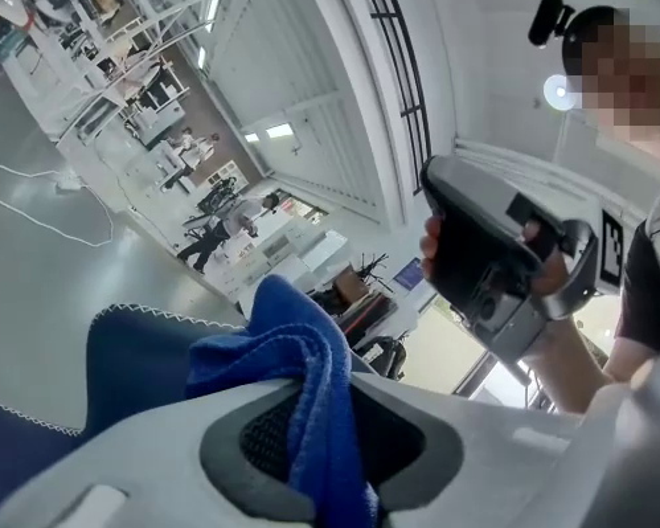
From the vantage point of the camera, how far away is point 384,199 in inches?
101.07

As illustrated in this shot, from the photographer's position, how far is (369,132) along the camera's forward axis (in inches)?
77.08

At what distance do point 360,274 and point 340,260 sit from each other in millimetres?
677

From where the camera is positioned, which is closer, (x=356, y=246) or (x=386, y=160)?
(x=386, y=160)

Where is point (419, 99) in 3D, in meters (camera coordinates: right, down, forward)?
(1.258, -2.346, 2.261)

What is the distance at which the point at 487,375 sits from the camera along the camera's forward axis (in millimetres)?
1622

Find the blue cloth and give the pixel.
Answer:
(308, 402)

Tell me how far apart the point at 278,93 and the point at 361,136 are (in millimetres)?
2301

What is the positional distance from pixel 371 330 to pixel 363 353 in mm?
270

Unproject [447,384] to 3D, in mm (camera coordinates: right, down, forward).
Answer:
(1302, 1318, 1792)

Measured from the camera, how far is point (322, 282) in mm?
2126

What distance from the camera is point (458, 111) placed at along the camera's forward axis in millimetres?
2854

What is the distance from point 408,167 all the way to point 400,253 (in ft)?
3.781

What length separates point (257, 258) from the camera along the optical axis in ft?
9.701

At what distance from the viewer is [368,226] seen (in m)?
3.251

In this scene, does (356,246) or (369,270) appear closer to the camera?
(369,270)

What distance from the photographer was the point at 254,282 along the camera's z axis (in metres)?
2.750
